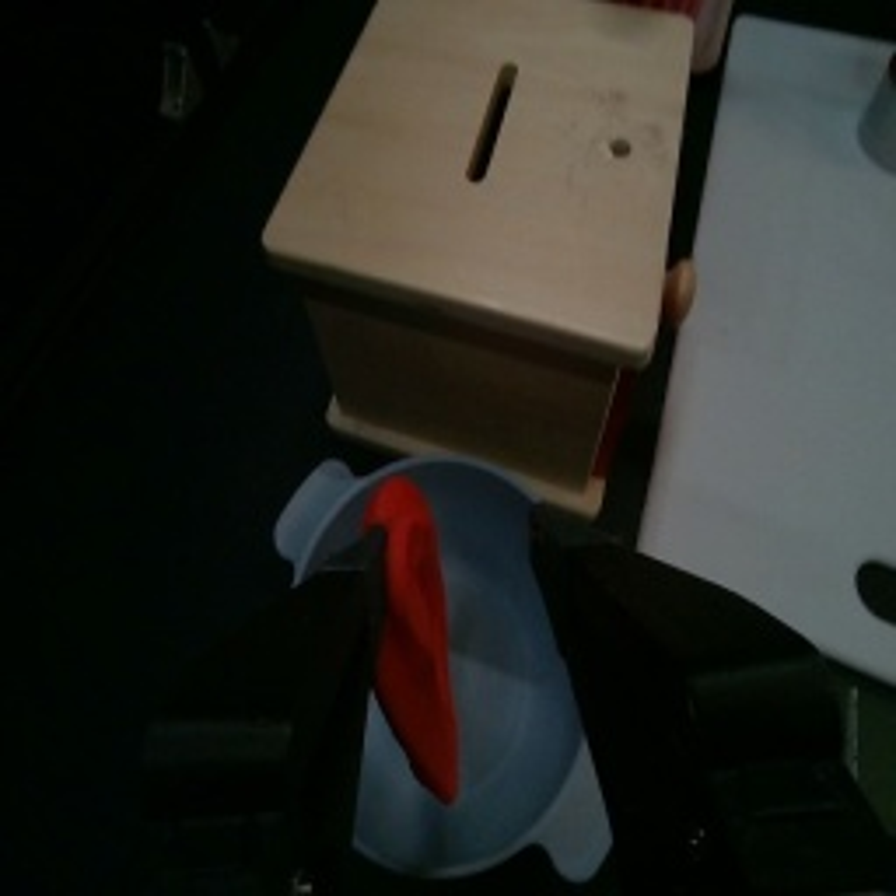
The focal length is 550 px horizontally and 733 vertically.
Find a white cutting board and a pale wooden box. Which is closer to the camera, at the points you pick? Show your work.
White cutting board: pixel (771, 484), depth: about 28.1 cm
Pale wooden box: pixel (491, 313), depth: about 20.1 cm
Comparison: 20.1 < 28.1
Closer: pale wooden box
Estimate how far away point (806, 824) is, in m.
0.066
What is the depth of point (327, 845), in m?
0.093
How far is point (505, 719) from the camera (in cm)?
23.9
